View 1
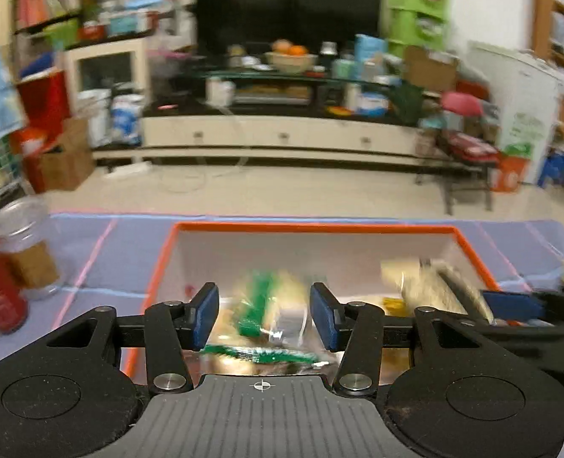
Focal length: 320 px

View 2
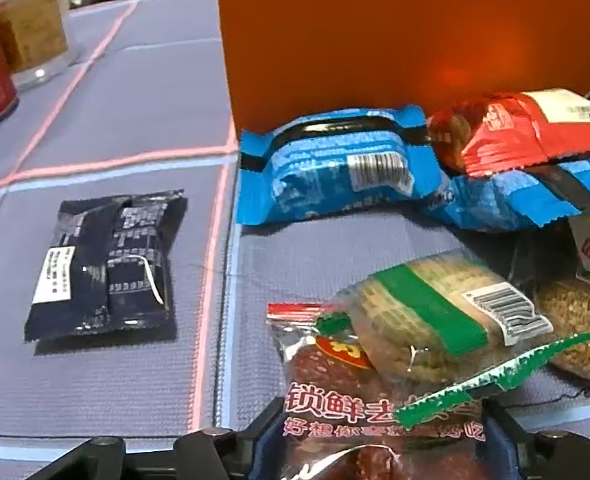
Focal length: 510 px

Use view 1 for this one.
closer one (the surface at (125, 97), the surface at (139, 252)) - The surface at (139, 252).
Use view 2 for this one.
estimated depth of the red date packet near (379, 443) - 121 millimeters.
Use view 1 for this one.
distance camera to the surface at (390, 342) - 95 millimeters.
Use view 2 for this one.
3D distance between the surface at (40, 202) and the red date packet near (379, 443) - 239 millimeters.
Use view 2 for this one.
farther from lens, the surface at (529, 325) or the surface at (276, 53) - The surface at (276, 53).
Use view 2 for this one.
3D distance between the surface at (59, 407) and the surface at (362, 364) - 123 millimeters.
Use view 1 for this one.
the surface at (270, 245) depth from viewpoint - 298 millimeters.
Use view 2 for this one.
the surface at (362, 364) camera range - 140 millimeters.
